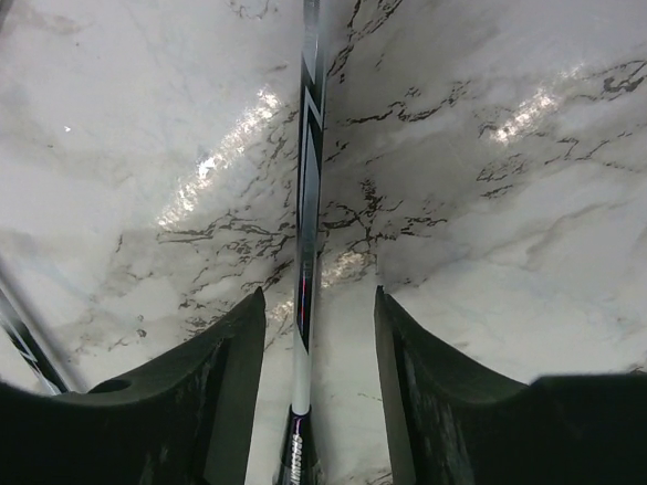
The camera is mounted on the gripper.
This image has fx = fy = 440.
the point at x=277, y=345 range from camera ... 17.3 centimeters
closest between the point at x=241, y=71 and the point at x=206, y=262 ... the point at x=241, y=71
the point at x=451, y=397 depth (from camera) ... 6.2 centimeters
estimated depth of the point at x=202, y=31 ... 12.0 centimeters
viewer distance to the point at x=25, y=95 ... 13.6 centimeters
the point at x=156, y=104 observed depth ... 13.2 centimeters
